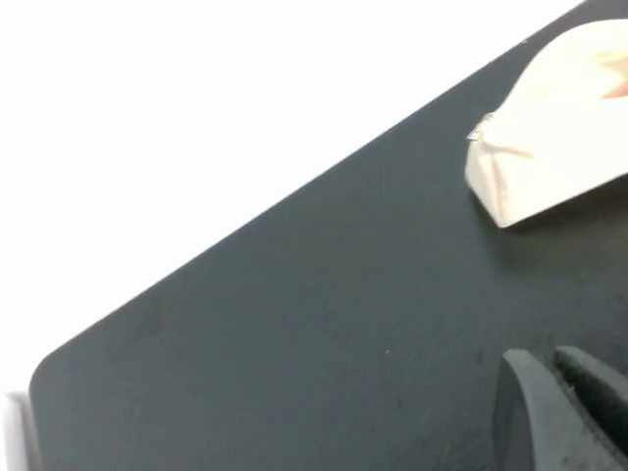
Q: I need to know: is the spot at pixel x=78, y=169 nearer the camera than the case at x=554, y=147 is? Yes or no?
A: No.
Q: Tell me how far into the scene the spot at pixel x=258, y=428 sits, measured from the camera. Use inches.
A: 18.5 inches from the camera.
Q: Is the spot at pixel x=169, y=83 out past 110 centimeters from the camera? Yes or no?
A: No.
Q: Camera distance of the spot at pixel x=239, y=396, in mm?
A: 493 millimeters from the camera.
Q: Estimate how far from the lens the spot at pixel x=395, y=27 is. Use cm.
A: Looks like 58.4 centimeters.
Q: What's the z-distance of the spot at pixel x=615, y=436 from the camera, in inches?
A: That's 3.3 inches.
